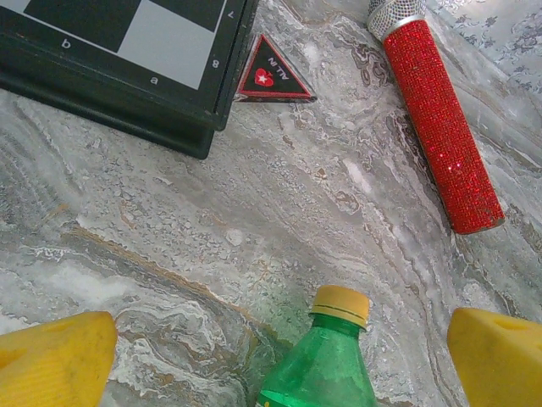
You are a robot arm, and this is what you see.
**Give me the position of the green bottle, taking the gripper's closed fingertip point as the reference, in mm along the camera axes (x forward, y left, z up).**
64, -21, -45

**From the spot where the gripper fingertips meet, where is the small triangular card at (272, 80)? I want three numbers in mm, along the camera axes x forward, y left, z up.**
148, 3, 125

